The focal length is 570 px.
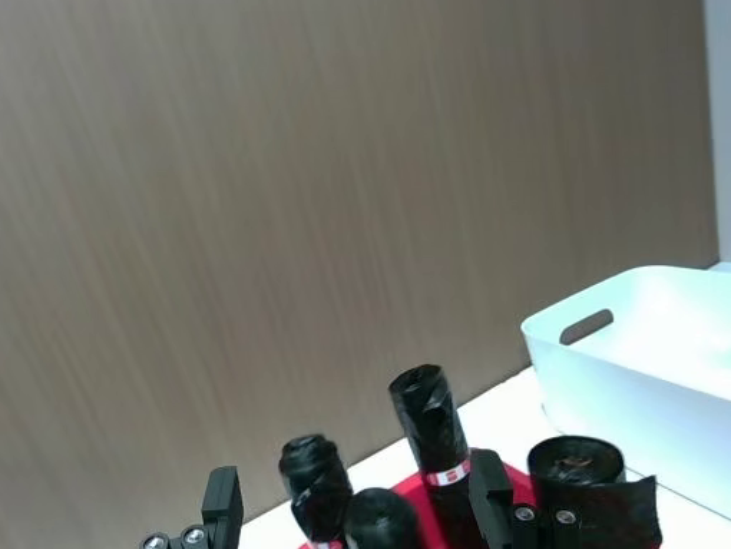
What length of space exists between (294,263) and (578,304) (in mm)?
305

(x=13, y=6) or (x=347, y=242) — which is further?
(x=347, y=242)

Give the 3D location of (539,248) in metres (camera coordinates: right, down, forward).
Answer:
(0.211, -0.031, 0.703)

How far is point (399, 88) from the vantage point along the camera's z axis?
58.2cm

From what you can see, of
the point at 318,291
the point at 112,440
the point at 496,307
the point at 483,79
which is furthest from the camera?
the point at 496,307

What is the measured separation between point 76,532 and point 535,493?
0.41 meters

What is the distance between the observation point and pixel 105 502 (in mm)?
487

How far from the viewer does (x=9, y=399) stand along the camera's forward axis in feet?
1.45

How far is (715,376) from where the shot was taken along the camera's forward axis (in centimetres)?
60.2

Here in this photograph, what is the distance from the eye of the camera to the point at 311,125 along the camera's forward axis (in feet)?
1.78

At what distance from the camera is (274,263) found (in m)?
0.54

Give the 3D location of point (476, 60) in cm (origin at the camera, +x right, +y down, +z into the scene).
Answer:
(11.9, -22.9, 62.1)

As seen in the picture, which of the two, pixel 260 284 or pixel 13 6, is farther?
pixel 260 284

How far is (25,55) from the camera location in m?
0.42

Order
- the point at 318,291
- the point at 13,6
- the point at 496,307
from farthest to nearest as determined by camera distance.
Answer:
the point at 496,307 → the point at 318,291 → the point at 13,6

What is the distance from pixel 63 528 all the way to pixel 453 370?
1.411 ft

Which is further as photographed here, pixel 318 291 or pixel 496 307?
pixel 496 307

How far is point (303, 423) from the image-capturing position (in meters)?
0.58

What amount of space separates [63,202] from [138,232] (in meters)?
0.06

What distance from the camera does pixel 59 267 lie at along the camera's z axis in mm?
452

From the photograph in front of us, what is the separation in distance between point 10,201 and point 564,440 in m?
0.43

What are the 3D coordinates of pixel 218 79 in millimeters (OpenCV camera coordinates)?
(-130, -172, 497)

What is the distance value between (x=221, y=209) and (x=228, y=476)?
37.3 cm
